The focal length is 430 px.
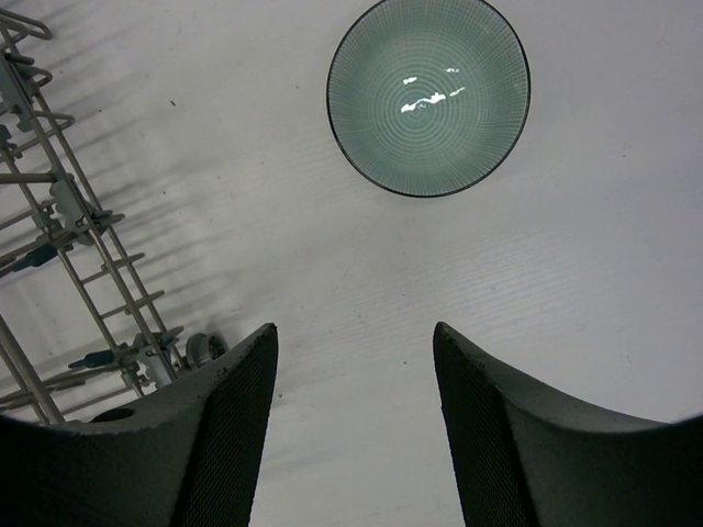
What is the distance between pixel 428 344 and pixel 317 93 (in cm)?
19.6

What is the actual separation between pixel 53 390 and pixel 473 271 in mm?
355

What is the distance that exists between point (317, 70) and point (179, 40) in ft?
0.322

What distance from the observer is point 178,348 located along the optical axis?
1.122ft

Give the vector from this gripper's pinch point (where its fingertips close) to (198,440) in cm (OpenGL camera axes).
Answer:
(-2.7, -1.2, 7.5)

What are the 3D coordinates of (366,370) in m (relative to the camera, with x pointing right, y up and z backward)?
(0.005, -0.077, -0.334)

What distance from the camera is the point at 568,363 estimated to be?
318 millimetres

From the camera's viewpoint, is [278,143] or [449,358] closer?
[449,358]

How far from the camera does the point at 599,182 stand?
0.289 m

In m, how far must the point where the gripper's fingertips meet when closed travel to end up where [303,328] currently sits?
0.188

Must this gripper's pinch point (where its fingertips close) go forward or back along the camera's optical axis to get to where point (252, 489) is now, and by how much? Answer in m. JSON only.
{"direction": "back", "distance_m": 0.037}

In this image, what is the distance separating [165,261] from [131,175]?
0.068 meters

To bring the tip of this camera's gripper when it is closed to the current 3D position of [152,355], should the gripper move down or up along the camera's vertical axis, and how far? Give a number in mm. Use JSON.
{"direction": "down", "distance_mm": 34}

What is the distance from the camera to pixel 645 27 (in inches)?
10.54

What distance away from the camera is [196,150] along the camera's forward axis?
0.309 m

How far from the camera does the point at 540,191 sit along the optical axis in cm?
29.4

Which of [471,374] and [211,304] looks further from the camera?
[211,304]

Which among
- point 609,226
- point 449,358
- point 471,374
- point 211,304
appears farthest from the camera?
point 211,304

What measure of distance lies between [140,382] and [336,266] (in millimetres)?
173

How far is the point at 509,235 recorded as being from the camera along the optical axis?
302 mm

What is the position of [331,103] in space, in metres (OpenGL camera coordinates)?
(-0.017, 0.094, -0.244)

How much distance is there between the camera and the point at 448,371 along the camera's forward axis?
12.7 centimetres

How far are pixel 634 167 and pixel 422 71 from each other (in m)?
0.155

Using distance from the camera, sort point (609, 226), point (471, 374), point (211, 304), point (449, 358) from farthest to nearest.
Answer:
point (211, 304) → point (609, 226) → point (449, 358) → point (471, 374)

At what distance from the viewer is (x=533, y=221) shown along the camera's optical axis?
29.9cm

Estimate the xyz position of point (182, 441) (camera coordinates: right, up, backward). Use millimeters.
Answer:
(-28, -27, -68)
